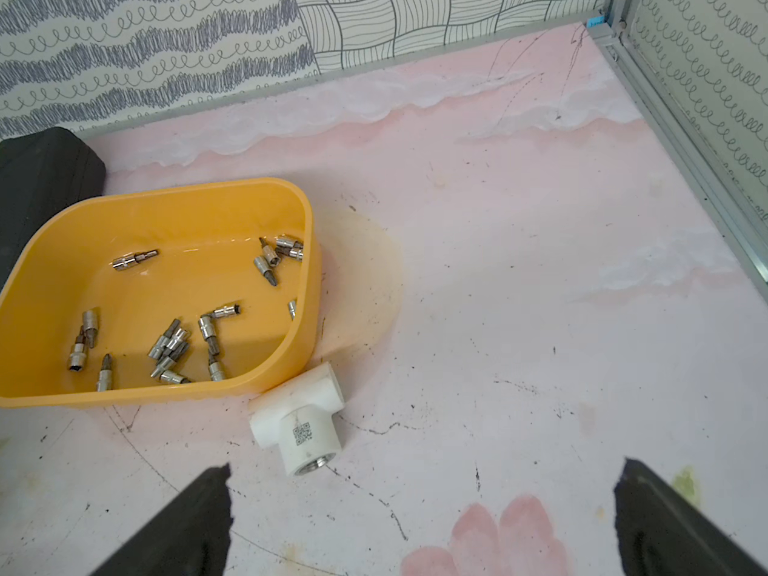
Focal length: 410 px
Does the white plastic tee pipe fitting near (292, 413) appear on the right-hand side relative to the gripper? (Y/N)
N
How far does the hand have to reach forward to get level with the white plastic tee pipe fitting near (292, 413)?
approximately 13.8 centimetres
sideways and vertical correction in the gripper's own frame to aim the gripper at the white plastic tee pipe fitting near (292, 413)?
left 8.7 centimetres and down 12.6 centimetres
